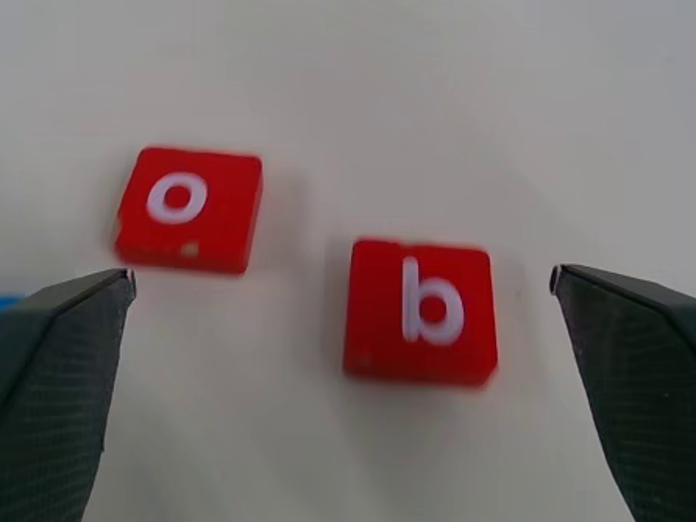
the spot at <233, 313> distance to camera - 140 mm.
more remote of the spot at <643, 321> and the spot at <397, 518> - The spot at <397, 518>.
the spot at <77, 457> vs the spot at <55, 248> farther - The spot at <55, 248>.
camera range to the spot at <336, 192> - 160 mm.
